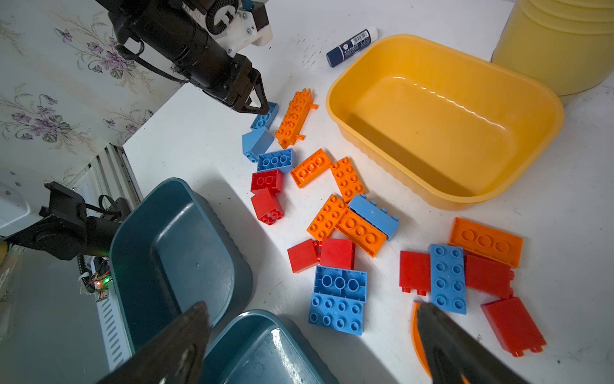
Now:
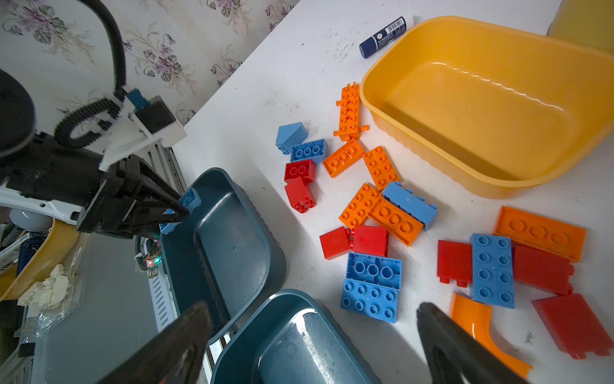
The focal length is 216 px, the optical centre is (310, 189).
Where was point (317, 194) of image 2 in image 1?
[285, 205]
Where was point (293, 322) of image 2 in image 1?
[260, 341]
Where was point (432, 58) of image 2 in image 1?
[394, 73]
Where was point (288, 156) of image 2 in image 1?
[255, 164]
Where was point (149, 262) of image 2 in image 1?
[97, 283]
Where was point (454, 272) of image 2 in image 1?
[414, 282]
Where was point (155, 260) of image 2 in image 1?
[104, 280]
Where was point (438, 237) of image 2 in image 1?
[401, 247]
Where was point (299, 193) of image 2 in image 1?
[266, 204]
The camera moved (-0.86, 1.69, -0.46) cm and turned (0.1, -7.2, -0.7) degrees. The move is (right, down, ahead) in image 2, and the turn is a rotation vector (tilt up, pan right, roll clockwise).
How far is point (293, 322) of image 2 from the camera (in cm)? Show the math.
Same point in image 1: (260, 341)
Lens distortion: small, but non-square pixels can throw off triangulation
Estimated depth ~ 29.2 cm
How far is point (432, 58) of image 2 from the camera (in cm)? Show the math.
Same point in image 1: (394, 73)
Lens distortion: small, but non-square pixels can throw off triangulation
Estimated depth ~ 34.1 cm
